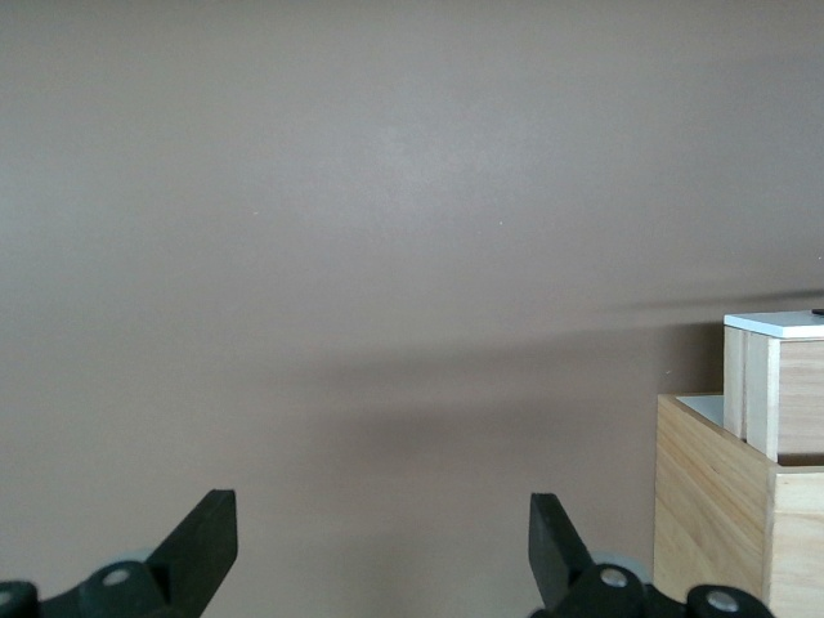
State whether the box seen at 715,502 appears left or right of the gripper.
Right.

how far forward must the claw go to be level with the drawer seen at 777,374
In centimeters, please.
About 22.5 cm.

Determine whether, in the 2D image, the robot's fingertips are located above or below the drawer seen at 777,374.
Below.

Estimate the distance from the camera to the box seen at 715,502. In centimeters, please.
About 46.2 cm.

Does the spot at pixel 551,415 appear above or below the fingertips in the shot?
Above.

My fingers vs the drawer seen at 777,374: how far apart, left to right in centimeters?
Right 29.4 cm.

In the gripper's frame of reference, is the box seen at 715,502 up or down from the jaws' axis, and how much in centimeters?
Down 13.9 cm.

